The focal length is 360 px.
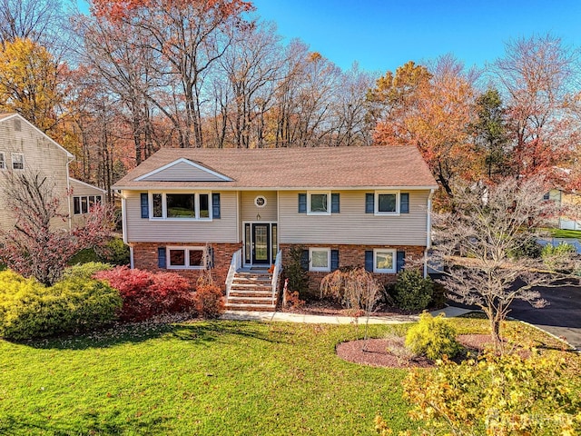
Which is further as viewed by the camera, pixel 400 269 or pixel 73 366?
pixel 400 269

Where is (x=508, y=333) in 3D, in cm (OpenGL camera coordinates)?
(436, -231, -714)

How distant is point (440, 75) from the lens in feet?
96.7

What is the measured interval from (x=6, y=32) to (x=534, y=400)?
1599 inches

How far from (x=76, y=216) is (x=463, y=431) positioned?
90.4ft

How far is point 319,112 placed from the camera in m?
35.3

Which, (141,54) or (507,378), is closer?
(507,378)

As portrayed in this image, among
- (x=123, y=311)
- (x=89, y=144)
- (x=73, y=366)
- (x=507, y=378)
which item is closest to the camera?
(x=507, y=378)

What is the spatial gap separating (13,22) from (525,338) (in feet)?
134

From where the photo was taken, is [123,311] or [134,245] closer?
[123,311]

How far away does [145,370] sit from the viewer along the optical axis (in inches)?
348

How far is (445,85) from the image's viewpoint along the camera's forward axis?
2495 centimetres

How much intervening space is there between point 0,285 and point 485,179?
85.0 ft

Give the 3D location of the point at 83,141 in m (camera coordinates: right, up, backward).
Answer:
(-19.38, 7.20, -33.59)

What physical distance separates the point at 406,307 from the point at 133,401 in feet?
35.9

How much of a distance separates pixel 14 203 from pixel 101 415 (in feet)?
31.0

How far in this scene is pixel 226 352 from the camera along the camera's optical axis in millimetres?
10078

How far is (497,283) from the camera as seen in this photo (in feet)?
34.4

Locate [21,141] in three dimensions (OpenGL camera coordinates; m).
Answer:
(-16.39, 4.67, -21.80)

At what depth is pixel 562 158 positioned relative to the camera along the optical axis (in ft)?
70.6

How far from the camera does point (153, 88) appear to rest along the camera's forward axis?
2856 cm

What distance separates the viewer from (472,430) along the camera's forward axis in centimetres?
416

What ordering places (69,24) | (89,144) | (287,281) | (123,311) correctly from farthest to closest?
1. (89,144)
2. (69,24)
3. (287,281)
4. (123,311)
